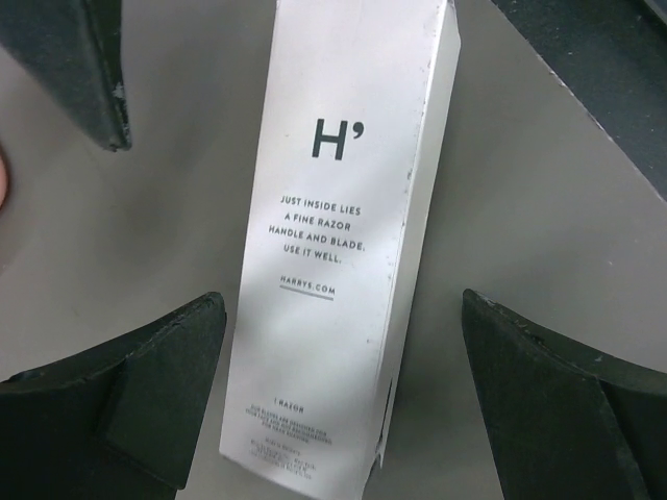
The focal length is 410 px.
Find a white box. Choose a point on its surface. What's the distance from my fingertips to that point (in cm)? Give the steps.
Where the fingertips would meet: pixel (341, 303), depth ≈ 14.9 cm
White box: pixel (362, 70), depth ≈ 12.2 cm
Ahead = object depth − fingertip depth = 12.2 − 14.9 = -2.7 cm
Right of the fingertips ≈ 0.6 cm
Down from the fingertips ≈ -7.4 cm
Straight-line distance = √(ahead² + right² + down²) = √((-2.7)² + 0.6² + (-7.4)²) = 7.9 cm
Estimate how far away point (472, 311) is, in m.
0.137
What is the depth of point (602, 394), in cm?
6.7
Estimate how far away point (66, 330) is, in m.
0.227
